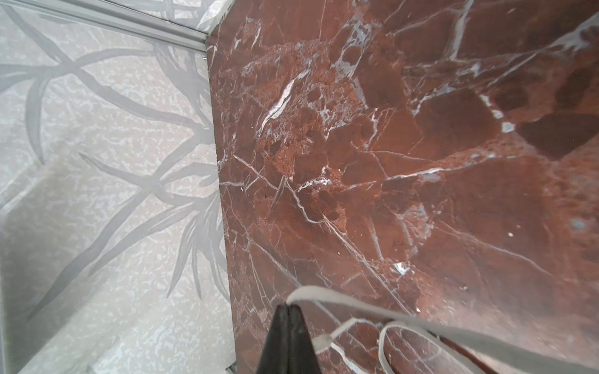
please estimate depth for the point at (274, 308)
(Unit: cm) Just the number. 35.7
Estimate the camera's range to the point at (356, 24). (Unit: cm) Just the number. 21.0
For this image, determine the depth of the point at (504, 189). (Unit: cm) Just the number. 14.9
